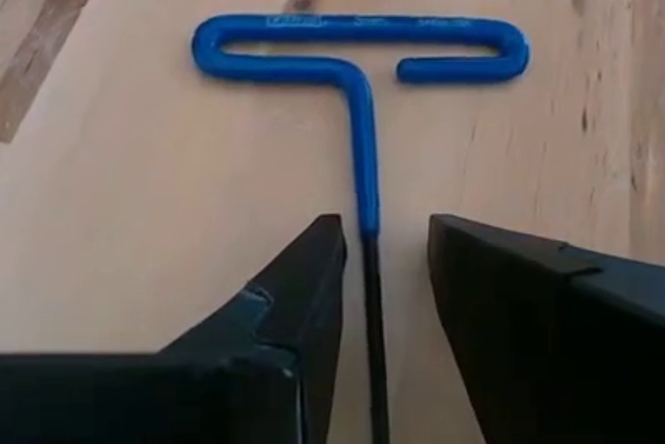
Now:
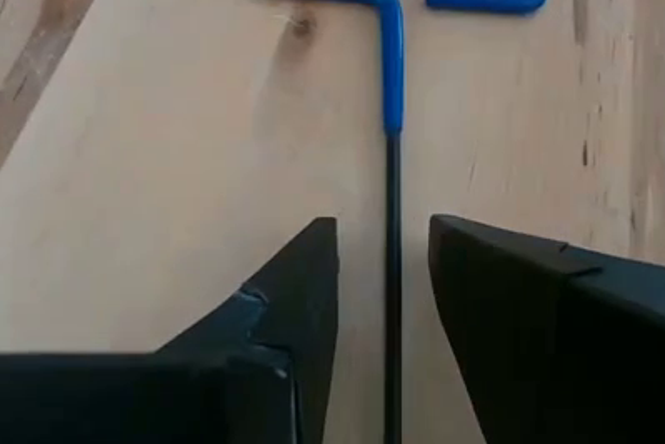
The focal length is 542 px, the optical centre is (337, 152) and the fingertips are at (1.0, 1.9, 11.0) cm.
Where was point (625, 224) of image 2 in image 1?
[626, 184]
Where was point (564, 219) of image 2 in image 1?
[564, 180]
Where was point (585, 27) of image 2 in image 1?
out of view
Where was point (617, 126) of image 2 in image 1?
[616, 90]
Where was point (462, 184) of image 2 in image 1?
[462, 146]
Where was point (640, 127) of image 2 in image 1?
[640, 91]
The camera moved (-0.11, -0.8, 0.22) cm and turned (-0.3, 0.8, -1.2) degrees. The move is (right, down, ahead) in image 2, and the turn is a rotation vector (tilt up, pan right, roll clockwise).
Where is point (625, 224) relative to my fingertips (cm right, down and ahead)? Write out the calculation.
Same point in image 1: (626, 184)
Lens distortion: small
Without the rotation = (626, 184) rotated by (0.3, -0.8, 1.2) degrees = (616, 187)
Shift in y = 187 - 224 = -37 px
Pixels from centre = 187 - 152 = 35 px
Depth = (focal length · move down - pixels from centre · move ahead) / shift = (542 · (-0.8) - 35 · 0.22) / (-37) = (-433.6 - 7.7) / (-37) = -441.3 / (-37) = 11.9 cm
Right of the camera = (x - centre x) · depth / focal length = (625 - 337) · 11.9 / 542 = 6.3 cm
Down from the camera = (y - centre y) · depth / focal length = (224 - 152) · 11.9 / 542 = 1.6 cm
From the fingertips = (right, down, depth) - fingertips = (6.3, 1.6, 11.9) - (1.0, 1.9, 11.0) = (5.3, -0.3, 0.9) cm
Is that point where the fingertips would close? no
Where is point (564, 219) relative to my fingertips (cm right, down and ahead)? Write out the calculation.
Same point in image 1: (564, 180)
Lens distortion: small
Without the rotation = (564, 180) rotated by (0.3, -0.8, 1.2) degrees = (554, 182)
Shift in y = 182 - 219 = -37 px
Pixels from centre = 182 - 152 = 30 px
Depth = (focal length · move down - pixels from centre · move ahead) / shift = (542 · (-0.8) - 30 · 0.22) / (-37) = (-433.6 - 6.6) / (-37) = -440.2 / (-37) = 11.9 cm
Right of the camera = (x - centre x) · depth / focal length = (564 - 337) · 11.9 / 542 = 5.0 cm
Down from the camera = (y - centre y) · depth / focal length = (219 - 152) · 11.9 / 542 = 1.5 cm
From the fingertips = (right, down, depth) - fingertips = (5.0, 1.5, 11.9) - (1.0, 1.9, 11.0) = (4.0, -0.4, 0.9) cm
Is that point where the fingertips would close? maybe
